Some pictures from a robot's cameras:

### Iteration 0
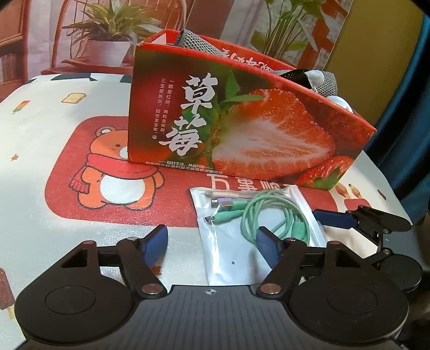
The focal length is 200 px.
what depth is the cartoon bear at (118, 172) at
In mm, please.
199 millimeters.
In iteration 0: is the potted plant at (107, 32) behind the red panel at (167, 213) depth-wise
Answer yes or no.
Yes.

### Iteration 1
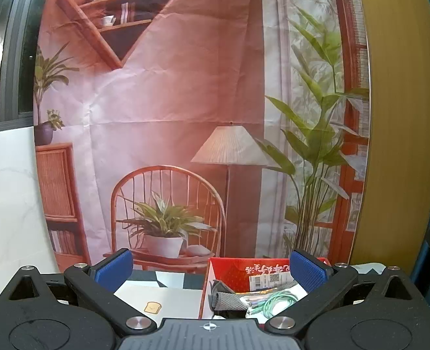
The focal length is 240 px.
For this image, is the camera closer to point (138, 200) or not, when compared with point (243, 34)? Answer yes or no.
No.
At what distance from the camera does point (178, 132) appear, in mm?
763 millimeters.
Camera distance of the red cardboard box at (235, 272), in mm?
577 millimeters.
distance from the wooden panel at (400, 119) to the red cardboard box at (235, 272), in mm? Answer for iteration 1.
745 millimeters.
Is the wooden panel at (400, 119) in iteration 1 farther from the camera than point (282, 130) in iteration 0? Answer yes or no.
Yes.
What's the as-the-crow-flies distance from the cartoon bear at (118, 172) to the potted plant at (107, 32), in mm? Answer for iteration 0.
519 millimeters.
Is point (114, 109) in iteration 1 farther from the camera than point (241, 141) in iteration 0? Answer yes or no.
Yes.
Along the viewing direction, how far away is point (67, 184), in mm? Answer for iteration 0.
166 millimeters.
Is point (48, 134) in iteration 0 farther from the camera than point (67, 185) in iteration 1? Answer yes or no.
No.
